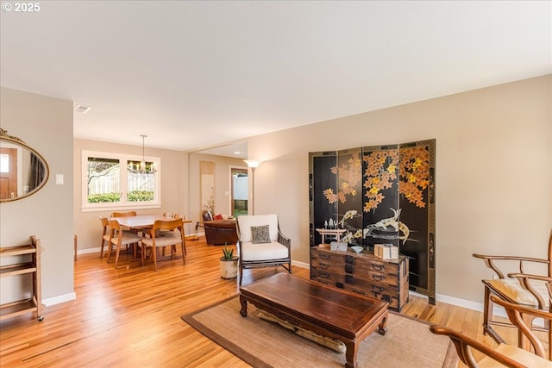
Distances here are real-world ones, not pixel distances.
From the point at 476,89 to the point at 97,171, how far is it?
22.9 ft

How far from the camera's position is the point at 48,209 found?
2.94 meters

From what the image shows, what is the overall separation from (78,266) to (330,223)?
445 cm

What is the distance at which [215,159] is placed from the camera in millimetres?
7707

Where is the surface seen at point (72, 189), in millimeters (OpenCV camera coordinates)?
(-2563, 65, 3090)

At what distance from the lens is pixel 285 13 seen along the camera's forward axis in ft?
5.16

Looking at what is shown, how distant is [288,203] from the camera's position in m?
4.57

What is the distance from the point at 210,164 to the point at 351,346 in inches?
259

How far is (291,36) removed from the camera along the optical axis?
1819mm

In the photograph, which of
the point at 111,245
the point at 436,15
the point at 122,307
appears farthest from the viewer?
the point at 111,245

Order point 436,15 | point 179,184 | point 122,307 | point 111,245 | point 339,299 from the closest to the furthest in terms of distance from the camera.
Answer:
point 436,15, point 339,299, point 122,307, point 111,245, point 179,184

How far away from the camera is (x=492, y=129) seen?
2.69m

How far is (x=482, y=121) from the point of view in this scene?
274 centimetres

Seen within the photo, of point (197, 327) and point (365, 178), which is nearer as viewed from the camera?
point (197, 327)

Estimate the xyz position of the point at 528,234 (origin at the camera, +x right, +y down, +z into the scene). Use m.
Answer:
(2.56, 0.52, 2.50)

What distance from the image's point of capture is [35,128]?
2.86m

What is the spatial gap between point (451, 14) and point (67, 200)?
4.23m

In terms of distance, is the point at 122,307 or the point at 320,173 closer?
the point at 122,307

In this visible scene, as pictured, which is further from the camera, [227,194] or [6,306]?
[227,194]

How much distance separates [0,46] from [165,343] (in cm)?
274

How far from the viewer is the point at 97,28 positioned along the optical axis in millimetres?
1694

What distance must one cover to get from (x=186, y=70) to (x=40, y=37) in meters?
1.03

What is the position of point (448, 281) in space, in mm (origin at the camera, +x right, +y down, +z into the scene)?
(2059, 1160, 2928)
